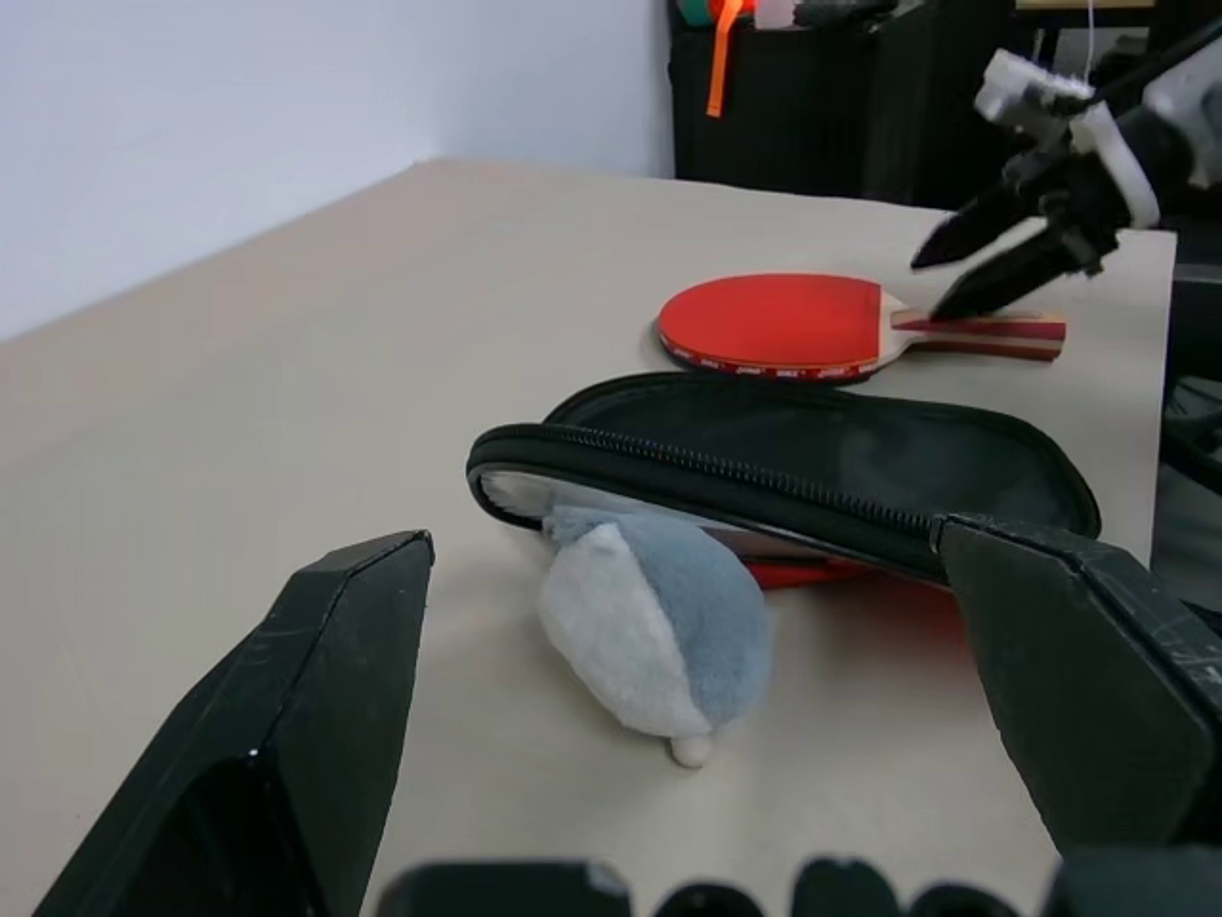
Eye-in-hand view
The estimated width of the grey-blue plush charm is 0.060 m.
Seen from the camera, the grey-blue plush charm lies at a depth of 0.222 m.
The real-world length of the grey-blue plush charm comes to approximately 0.088 m.
